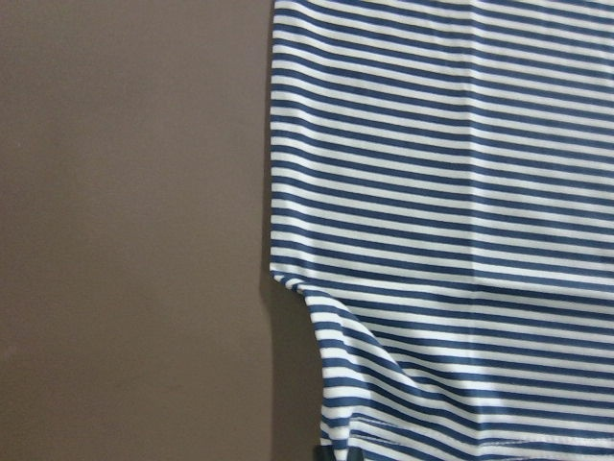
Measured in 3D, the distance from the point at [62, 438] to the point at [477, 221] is 19.0 cm.
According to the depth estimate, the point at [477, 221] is 19.4 cm from the camera.
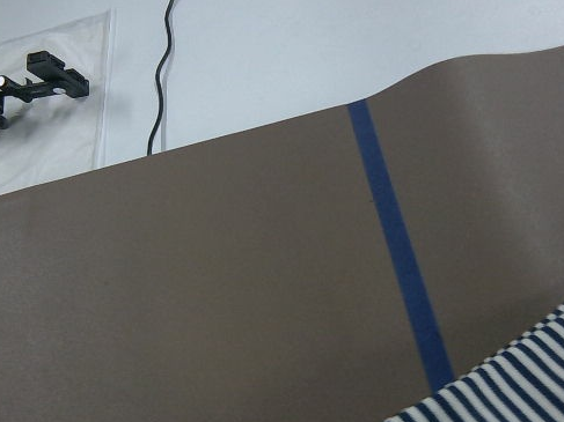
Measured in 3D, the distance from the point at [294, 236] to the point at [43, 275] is 13.7 cm.
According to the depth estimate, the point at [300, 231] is 25.8 cm from the camera.
